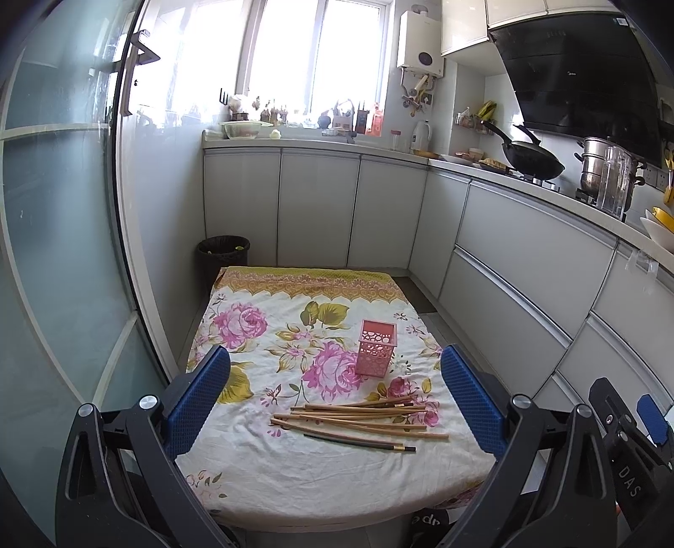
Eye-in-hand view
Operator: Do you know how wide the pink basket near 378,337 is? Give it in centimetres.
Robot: Around 6.7 centimetres across.
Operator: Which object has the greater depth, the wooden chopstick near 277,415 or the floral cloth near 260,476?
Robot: The wooden chopstick is further away.
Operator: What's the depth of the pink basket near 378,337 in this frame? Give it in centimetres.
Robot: About 54.3 centimetres from the camera.
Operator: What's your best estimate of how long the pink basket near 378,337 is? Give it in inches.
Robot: Best guess, 4.7 inches.
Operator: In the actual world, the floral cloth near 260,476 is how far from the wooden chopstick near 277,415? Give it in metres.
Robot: ~0.128 metres
